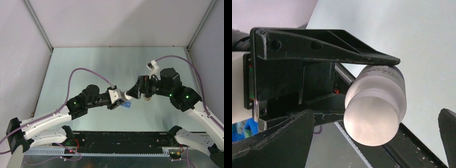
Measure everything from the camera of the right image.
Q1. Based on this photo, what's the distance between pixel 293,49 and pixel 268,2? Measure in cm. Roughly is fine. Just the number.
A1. 62

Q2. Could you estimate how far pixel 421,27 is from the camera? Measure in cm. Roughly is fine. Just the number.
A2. 44

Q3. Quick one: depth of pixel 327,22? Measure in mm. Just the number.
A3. 692

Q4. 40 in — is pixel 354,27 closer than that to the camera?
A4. yes

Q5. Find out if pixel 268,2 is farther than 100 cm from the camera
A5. no

